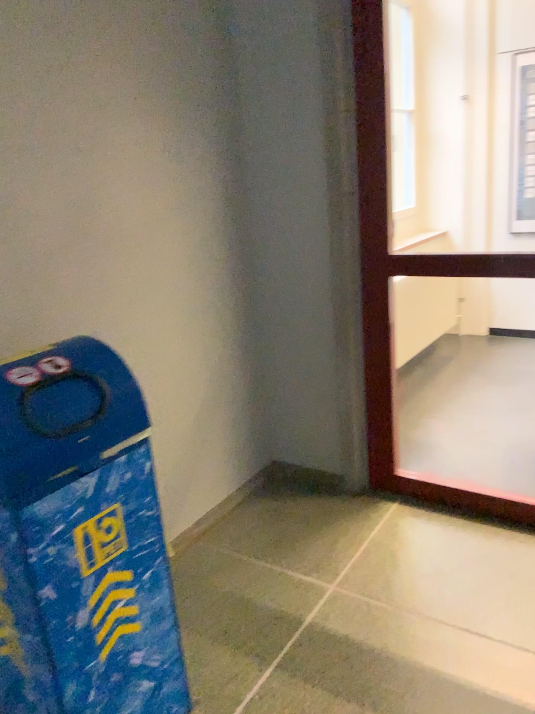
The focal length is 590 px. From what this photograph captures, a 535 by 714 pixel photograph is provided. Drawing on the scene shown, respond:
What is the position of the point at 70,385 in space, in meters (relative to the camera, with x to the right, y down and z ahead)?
(-0.44, 0.08, 1.33)

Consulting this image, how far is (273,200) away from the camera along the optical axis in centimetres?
256

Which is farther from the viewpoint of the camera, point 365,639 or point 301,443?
point 301,443

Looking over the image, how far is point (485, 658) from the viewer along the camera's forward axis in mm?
1785

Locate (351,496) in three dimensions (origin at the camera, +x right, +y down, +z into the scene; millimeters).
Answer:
(392, 680, 2744)

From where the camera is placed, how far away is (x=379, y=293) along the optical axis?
95.2 inches

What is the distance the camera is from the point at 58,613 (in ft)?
4.25

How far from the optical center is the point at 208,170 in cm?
246

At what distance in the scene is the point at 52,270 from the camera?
1850mm

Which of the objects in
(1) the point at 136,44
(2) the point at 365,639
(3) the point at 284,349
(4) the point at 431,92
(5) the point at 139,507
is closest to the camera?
(5) the point at 139,507

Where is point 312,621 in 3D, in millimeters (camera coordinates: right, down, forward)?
(154, 914, 1993)

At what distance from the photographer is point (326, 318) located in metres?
2.60

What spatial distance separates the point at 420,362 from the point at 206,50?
2810 millimetres

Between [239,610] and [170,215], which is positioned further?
[170,215]

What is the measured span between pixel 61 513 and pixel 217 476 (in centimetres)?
145

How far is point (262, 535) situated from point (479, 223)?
3343 mm

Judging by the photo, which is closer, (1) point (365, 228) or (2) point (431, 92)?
(1) point (365, 228)

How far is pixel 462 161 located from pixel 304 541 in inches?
136

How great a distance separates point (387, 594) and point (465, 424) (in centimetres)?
155

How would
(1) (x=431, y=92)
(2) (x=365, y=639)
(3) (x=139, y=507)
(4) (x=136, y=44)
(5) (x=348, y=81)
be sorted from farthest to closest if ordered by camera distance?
(1) (x=431, y=92), (5) (x=348, y=81), (4) (x=136, y=44), (2) (x=365, y=639), (3) (x=139, y=507)

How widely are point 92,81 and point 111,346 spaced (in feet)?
2.84

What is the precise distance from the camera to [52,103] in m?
1.79

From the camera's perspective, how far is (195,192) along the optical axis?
240cm
